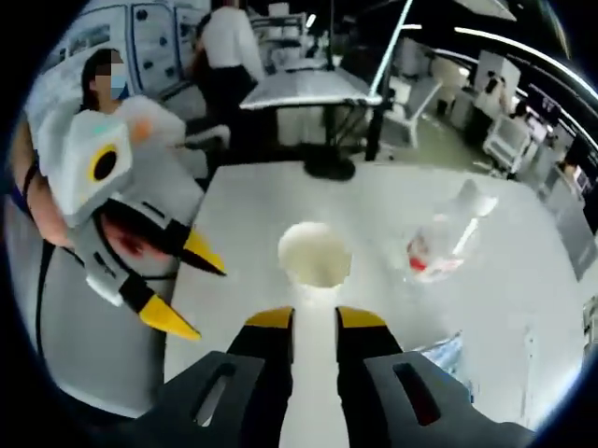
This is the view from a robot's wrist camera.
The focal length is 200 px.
Comparing how far point (x=474, y=187) and point (x=300, y=186) are from the camera, the farther is point (x=300, y=186).
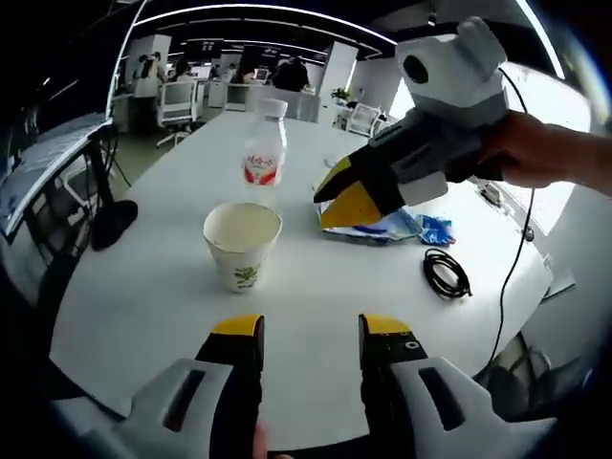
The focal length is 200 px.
Comparing how far point (x=425, y=207) and point (x=219, y=76) are from the camera, the farther is point (x=219, y=76).
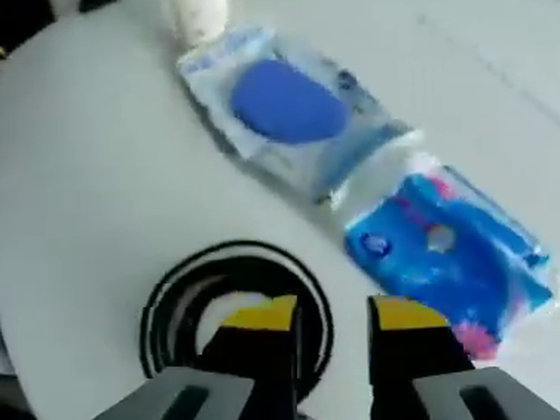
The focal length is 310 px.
Comparing how far point (x=104, y=152) and point (x=186, y=285) are from the camera, the farther is point (x=104, y=152).
